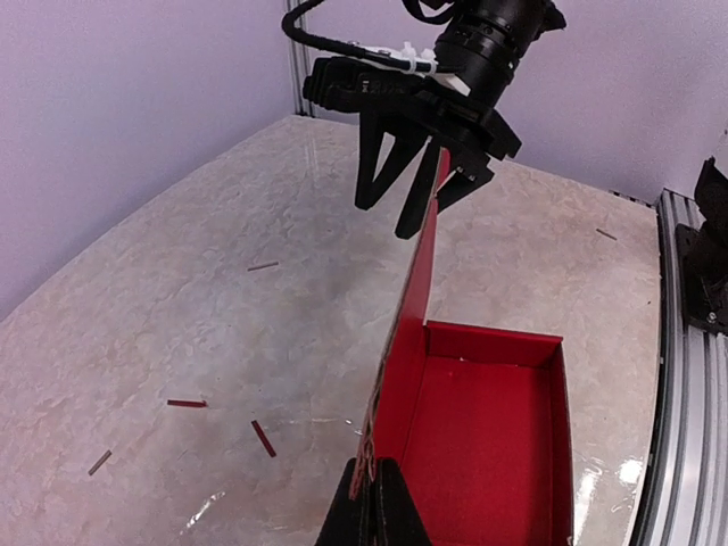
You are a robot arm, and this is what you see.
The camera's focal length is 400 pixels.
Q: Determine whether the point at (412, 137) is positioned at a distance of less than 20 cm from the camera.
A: no
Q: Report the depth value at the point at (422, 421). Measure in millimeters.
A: 198 mm
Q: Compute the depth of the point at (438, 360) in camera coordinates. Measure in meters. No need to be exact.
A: 0.22 m
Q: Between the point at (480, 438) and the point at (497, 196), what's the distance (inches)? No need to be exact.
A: 16 in
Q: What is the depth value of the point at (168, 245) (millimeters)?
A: 481 mm
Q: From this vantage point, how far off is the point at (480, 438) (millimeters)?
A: 188 mm
